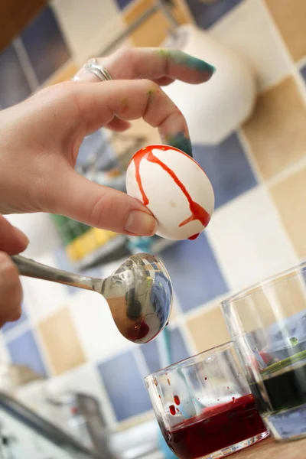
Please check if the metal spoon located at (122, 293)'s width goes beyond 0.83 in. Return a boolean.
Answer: True
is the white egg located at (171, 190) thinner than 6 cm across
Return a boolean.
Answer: True
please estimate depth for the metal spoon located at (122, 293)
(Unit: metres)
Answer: 0.458 m
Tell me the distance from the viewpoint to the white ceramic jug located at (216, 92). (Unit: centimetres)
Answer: 79.8 cm
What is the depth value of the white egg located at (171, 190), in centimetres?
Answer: 47.2 cm
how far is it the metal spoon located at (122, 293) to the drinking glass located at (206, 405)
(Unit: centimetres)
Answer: 8.7 cm
